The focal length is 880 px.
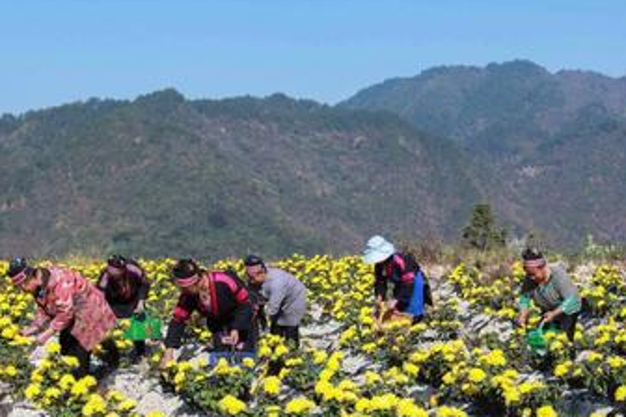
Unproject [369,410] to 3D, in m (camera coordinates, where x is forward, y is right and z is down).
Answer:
(7.28, 0.48, 1.69)

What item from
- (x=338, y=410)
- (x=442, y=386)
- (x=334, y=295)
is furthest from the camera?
(x=334, y=295)

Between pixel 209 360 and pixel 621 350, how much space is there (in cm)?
511

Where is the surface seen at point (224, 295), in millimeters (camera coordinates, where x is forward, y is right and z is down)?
(8849, -890, 876)

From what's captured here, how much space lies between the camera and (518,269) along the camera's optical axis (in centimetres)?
1677

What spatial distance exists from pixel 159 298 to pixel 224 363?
7353 millimetres

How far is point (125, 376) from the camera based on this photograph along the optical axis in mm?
10870

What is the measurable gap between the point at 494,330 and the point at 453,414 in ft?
19.3

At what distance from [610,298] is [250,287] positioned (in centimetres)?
692

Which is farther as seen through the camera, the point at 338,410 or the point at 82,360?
the point at 82,360

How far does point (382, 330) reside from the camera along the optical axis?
10.9m

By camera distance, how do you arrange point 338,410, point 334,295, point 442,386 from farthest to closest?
point 334,295 > point 442,386 > point 338,410

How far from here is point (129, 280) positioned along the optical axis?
10394 millimetres

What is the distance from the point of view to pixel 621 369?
28.4 ft

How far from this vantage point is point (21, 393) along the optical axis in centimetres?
1001

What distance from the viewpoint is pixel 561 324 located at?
33.1 ft

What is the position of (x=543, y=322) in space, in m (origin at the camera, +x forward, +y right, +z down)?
(9.49, 2.50, 1.25)

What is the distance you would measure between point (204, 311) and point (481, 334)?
5.45 metres

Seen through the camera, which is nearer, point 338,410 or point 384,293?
point 338,410

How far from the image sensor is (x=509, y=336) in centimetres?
1206

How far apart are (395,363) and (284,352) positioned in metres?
1.97

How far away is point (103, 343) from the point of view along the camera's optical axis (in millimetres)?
10948
